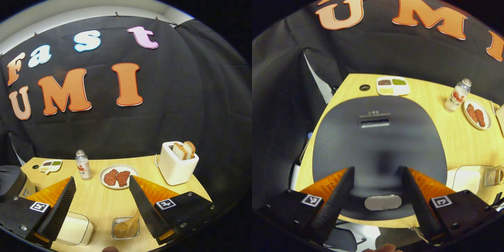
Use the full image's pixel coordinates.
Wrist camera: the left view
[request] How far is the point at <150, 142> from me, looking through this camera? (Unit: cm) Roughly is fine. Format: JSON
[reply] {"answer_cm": 77}
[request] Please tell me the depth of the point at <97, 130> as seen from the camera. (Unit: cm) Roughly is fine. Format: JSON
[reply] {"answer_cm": 72}
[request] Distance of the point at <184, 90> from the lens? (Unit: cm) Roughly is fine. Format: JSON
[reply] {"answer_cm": 68}
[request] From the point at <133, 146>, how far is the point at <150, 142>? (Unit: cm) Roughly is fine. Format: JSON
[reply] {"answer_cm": 12}
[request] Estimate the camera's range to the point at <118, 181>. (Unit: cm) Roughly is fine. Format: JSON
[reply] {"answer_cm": 49}
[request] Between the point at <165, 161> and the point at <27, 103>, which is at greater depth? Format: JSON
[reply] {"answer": "point at <27, 103>"}
